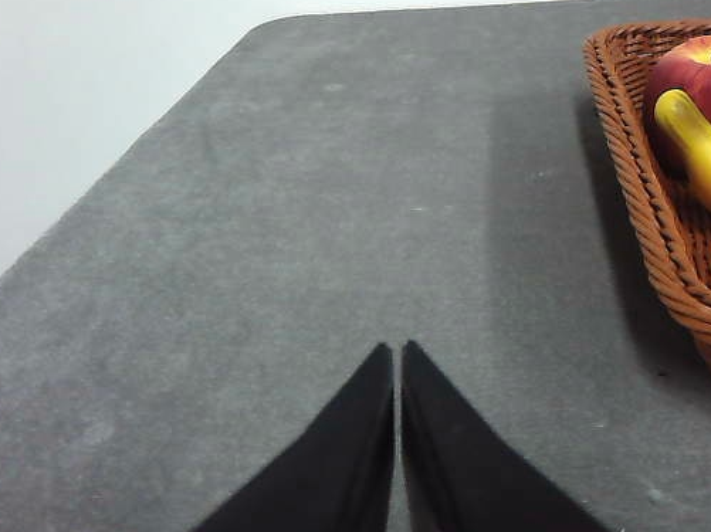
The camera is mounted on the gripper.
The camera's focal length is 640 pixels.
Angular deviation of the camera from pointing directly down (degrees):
53 degrees
